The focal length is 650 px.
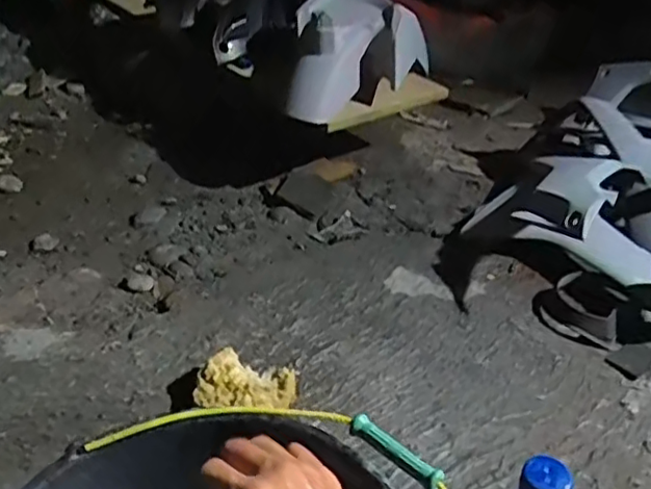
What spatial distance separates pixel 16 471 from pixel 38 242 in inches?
20.08

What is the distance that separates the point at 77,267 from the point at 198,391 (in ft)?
1.378

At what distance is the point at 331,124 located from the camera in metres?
1.262

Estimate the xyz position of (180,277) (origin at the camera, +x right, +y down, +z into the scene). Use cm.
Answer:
(-23.5, 5.3, 104.5)

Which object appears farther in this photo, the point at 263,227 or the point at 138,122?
the point at 138,122

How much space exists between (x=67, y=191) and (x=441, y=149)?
83.9 centimetres

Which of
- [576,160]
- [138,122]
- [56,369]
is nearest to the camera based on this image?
[56,369]

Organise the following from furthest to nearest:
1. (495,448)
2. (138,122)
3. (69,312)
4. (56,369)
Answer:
(138,122), (69,312), (56,369), (495,448)

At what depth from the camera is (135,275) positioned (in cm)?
103.7

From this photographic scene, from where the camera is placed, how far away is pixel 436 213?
1263 mm

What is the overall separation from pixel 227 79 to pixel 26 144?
0.466 metres

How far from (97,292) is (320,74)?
555 mm

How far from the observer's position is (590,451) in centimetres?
72.2

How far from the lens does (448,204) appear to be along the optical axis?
4.250 ft

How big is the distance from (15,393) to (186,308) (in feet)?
0.808

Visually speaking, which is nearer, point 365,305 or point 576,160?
point 365,305

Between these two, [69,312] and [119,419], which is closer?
[119,419]

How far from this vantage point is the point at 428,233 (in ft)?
3.889

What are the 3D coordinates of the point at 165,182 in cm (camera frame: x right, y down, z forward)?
(-32.3, -12.5, 130.7)

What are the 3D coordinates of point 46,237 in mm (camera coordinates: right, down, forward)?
(-474, -11, 1098)

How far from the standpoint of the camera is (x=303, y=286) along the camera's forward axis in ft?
3.231

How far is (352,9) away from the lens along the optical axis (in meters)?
1.168

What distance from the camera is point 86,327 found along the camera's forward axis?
0.877 m
